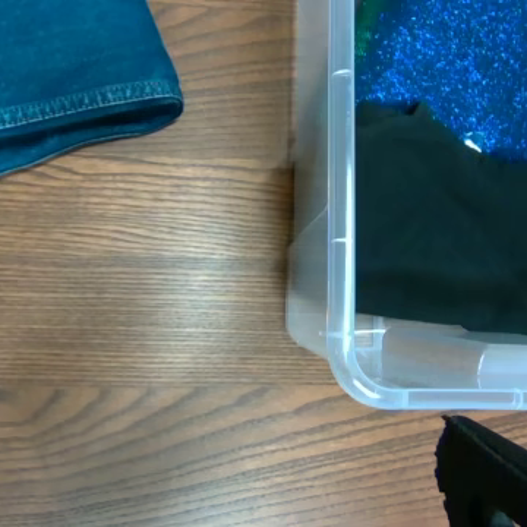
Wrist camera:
### How much left-right adjustment before the fingers are lined up with the container at pixel <524, 382>, in m?
0.163 m to the right

### How far does the TCP still need to travel forward to reach the level of the container at pixel <524, 382>, in m?
about 0.120 m

